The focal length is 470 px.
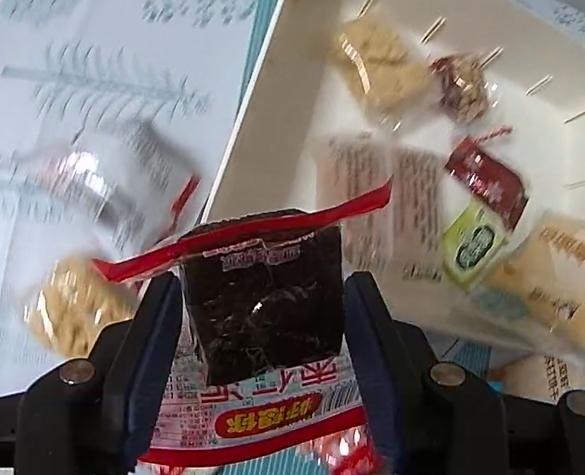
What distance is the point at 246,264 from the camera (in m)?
0.11

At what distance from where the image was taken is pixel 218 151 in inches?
12.61

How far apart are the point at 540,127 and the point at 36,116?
43.3 cm

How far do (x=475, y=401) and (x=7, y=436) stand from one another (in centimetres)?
8.1

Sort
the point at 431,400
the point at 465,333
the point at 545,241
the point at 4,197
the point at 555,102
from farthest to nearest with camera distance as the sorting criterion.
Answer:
the point at 555,102
the point at 545,241
the point at 4,197
the point at 465,333
the point at 431,400

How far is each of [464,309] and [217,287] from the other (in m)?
0.26

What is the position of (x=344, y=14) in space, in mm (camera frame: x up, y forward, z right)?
(181, 352, 45)

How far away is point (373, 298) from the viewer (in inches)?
4.31

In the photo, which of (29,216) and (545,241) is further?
(545,241)

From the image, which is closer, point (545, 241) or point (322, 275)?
point (322, 275)

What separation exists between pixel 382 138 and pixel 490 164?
3.73 inches

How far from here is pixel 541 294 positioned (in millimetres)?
290

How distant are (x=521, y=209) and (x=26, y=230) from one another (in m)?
0.38

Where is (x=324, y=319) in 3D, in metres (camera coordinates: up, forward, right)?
(-0.021, 0.118, 0.008)

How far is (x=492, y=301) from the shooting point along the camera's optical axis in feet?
1.07

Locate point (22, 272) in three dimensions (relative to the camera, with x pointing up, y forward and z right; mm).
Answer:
(-29, 279, -180)

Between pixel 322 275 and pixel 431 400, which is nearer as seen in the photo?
pixel 431 400

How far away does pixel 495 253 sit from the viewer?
1.123 ft

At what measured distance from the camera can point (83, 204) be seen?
0.809 ft

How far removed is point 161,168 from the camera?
265 mm

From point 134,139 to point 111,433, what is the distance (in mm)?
207

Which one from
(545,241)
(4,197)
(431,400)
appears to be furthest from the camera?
(545,241)

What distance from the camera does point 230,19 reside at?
1.093ft
